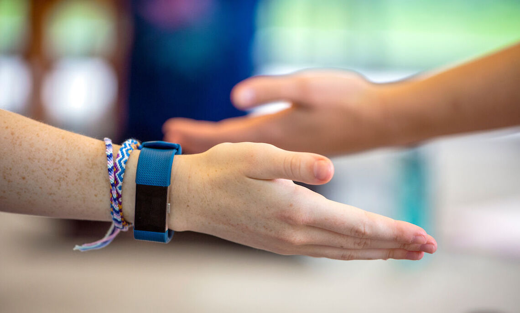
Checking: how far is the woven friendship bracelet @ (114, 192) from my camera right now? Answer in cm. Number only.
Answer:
32.5
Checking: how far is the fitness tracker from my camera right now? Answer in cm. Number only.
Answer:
31.7
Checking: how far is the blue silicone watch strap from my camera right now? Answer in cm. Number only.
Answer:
31.5
